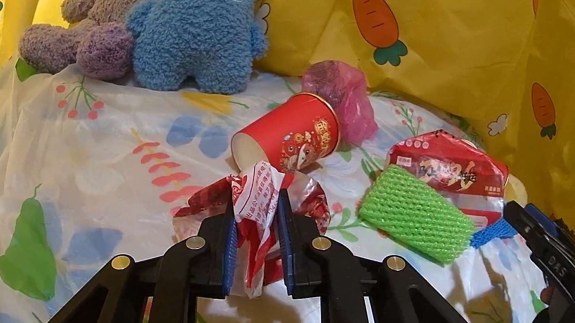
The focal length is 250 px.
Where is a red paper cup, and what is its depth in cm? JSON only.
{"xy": [294, 138], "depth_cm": 19.7}
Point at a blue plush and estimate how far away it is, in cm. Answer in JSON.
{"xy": [193, 26], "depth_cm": 27.2}
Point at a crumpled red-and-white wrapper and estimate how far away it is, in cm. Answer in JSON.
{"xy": [262, 187], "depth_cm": 11.2}
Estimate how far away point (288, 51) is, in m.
0.35
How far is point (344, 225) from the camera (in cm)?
19.8
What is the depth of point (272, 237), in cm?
10.4
